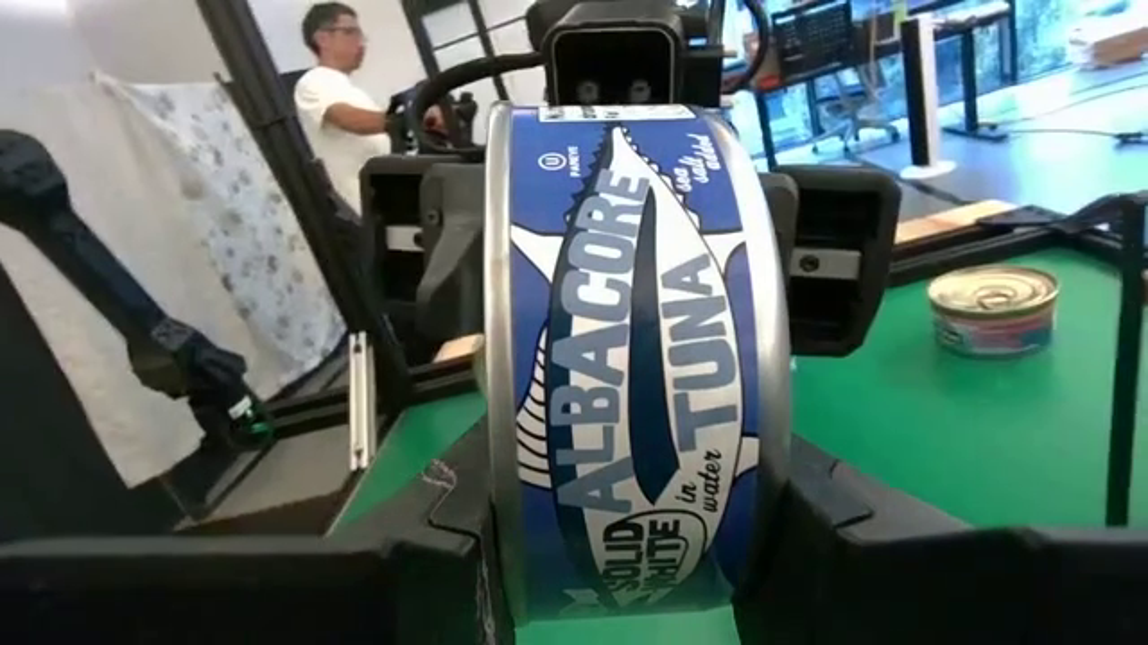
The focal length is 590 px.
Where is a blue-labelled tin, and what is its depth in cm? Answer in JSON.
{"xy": [635, 357], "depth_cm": 6.3}
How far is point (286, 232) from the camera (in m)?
3.320
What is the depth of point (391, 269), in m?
0.227
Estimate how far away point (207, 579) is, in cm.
3.4
